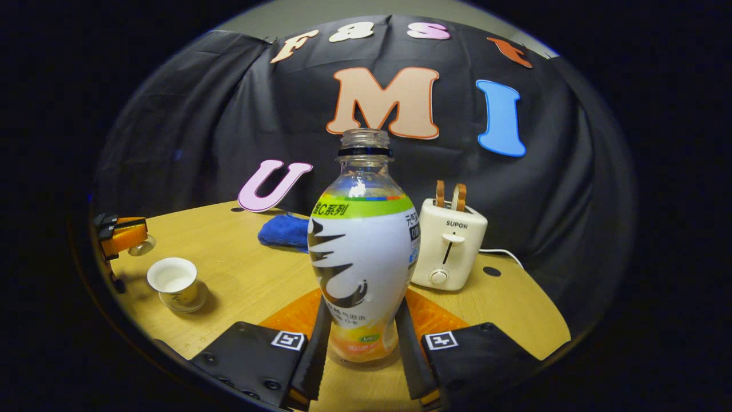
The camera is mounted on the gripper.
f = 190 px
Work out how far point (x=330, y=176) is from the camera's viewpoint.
65.7cm
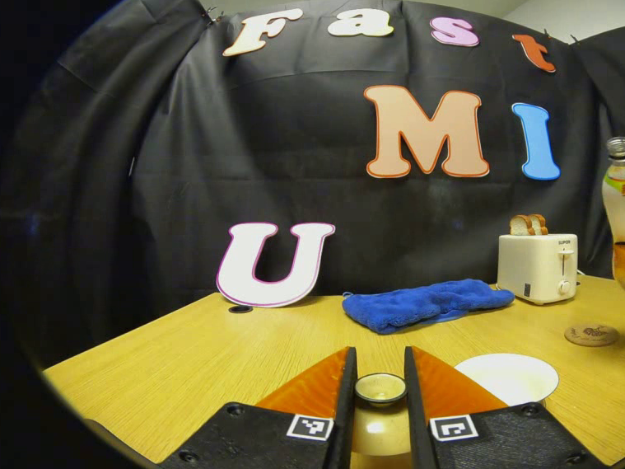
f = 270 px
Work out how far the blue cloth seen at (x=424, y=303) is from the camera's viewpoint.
40.8cm
